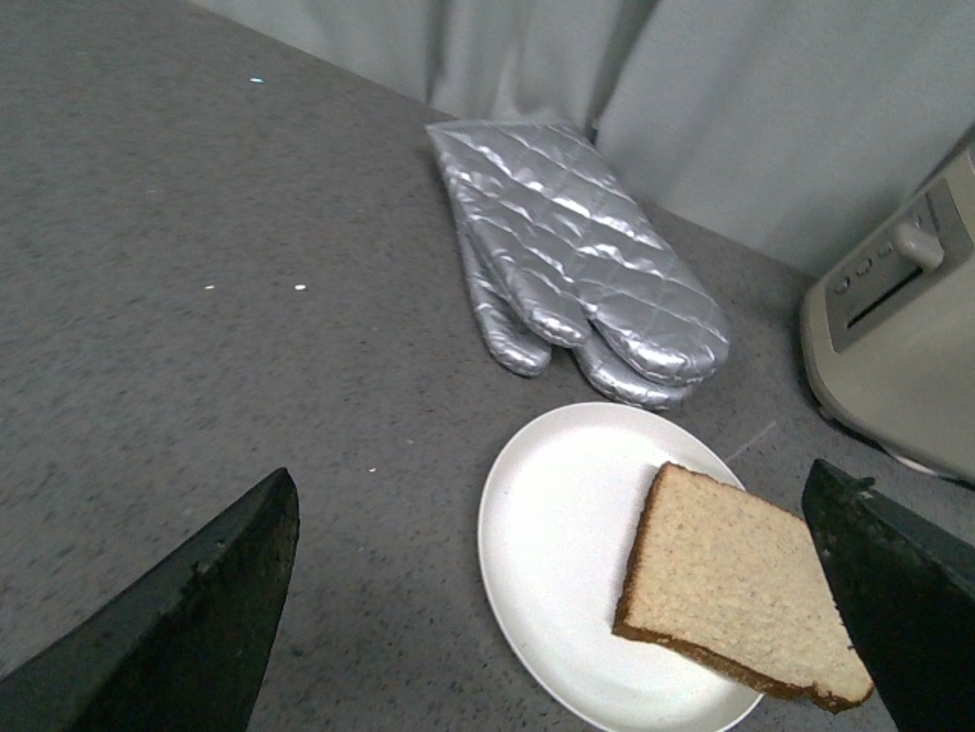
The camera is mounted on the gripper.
How far is the bread near (725, 587) from the tool's pointing line, up or down, in the wrist camera image? Give it in centimeters.
=> down: 20.7
L/R offset to the bread near (725, 587) from the tips? Give it in centimeters.
=> right: 12.5
Based on this wrist cam shot, is the toaster near (888, 319) left of where the TCP is now?
=> nope
From the tips of the fingers, how far forward along the approach axis is the bread near (725, 587)? Give it in centimeters.
=> 15.6
